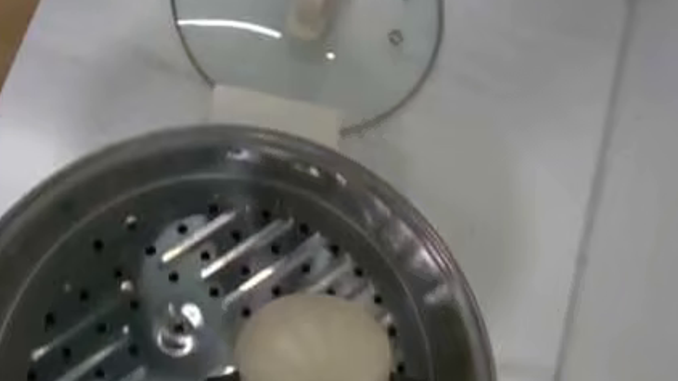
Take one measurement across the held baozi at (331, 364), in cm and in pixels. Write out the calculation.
Actual span ~ 6.8 cm
Endpoints: (238, 364), (392, 364)
Apparent span = 392 - 238 = 154 px
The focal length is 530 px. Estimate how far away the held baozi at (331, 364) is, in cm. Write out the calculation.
Depth = focal length * actual span / apparent span = 530 * 6.8 / 154 = 23.4 cm
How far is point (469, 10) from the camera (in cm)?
58.8
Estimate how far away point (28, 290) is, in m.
0.323
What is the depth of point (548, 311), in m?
0.545
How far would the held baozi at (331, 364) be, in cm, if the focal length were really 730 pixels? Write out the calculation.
Depth = focal length * actual span / apparent span = 730 * 6.8 / 154 = 32.2 cm
